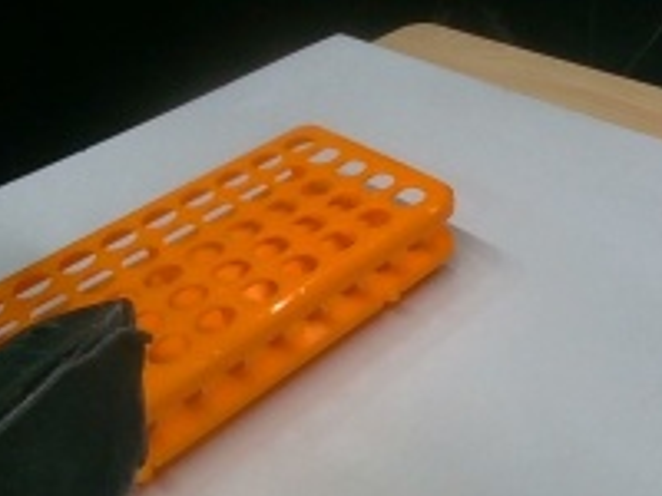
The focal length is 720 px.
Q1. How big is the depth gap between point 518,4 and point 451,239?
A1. 1.210 m

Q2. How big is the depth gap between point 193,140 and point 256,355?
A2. 0.232 m

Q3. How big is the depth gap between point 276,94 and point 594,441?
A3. 0.313 m

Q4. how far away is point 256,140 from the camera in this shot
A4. 0.530 m

